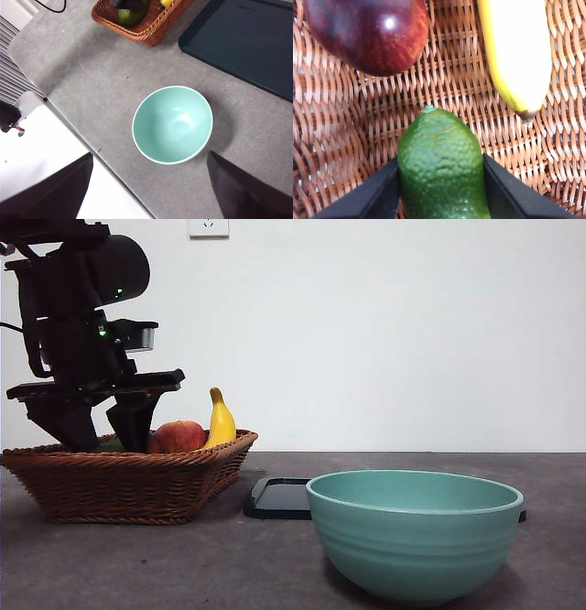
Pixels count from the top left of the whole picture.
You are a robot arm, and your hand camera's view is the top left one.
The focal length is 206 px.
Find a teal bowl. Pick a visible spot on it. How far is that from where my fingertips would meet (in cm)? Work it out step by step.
Where the fingertips would meet: at (151, 158), depth ≈ 12.3 cm
Teal bowl: at (172, 124), depth ≈ 34.8 cm
Forward = object depth − fingertip depth = 34.8 − 12.3 = 22.5 cm
Right of the fingertips ≈ 3.7 cm
Down from the fingertips ≈ -0.3 cm
Straight-line distance = √(forward² + right² + down²) = √(22.5² + 3.7² + (-0.3)²) = 22.8 cm
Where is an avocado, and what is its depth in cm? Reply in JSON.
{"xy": [130, 15], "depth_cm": 45.1}
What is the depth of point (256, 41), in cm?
35.5
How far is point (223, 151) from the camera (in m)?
0.308
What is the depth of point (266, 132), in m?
0.296
